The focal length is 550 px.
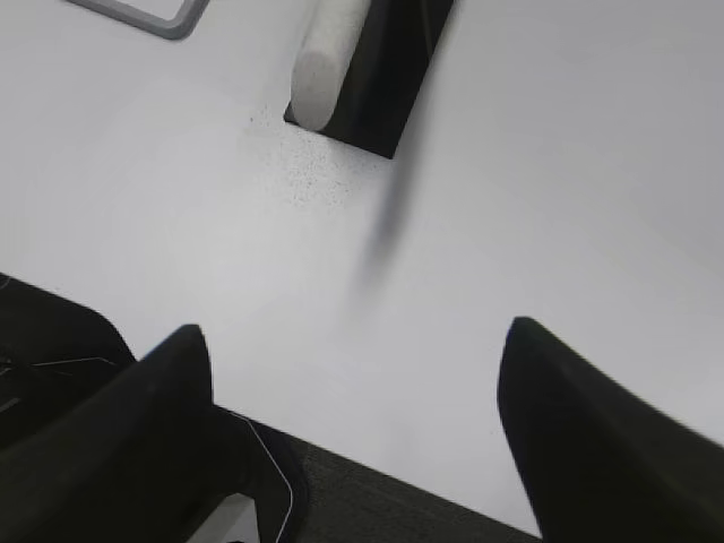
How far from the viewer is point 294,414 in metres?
0.330

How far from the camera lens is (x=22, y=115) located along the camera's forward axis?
14.54 inches

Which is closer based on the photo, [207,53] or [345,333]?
[345,333]

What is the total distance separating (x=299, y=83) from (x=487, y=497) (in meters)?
0.253

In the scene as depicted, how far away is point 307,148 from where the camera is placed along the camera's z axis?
369 mm

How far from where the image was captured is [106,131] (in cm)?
36.8

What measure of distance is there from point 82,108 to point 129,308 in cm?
14.0

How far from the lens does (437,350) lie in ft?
1.118

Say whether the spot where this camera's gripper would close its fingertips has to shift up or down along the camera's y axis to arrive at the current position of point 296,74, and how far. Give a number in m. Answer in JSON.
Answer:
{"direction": "up", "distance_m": 0.093}

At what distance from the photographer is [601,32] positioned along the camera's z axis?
39.3cm

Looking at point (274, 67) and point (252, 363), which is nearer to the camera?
point (252, 363)

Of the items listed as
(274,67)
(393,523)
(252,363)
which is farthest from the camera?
(393,523)

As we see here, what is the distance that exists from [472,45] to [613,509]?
1.194 ft

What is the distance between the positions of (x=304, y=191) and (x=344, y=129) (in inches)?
1.92

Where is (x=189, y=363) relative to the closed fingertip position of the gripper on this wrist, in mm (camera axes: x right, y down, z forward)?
(-32, -4, -16)

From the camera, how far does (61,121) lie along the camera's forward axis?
0.369 metres

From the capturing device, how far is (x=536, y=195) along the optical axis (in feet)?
1.197

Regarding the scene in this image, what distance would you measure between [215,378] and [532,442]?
262mm

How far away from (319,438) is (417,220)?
0.484ft

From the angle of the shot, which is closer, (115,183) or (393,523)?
(115,183)

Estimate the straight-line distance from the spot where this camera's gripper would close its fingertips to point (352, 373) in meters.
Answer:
0.221

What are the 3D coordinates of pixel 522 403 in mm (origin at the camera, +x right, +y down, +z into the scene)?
(31, 30, 109)

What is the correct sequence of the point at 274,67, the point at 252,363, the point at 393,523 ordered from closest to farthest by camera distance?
the point at 252,363
the point at 274,67
the point at 393,523

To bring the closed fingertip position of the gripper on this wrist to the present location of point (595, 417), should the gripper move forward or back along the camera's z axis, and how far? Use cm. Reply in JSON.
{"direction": "back", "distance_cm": 4.0}

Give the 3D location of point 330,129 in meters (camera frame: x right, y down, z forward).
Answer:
(-0.022, -0.080, 0.365)

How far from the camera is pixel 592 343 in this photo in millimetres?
344

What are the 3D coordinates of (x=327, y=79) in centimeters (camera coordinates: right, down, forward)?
(-1.4, -6.5, 21.3)
